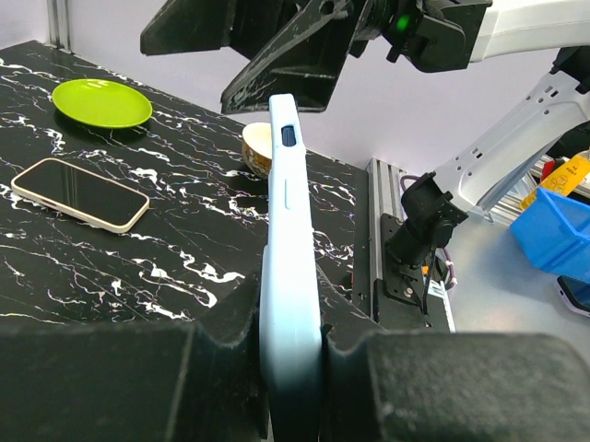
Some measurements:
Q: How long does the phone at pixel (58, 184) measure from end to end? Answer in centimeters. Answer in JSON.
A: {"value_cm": 15.6}
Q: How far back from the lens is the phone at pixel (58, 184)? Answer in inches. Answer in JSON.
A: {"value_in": 18.1}
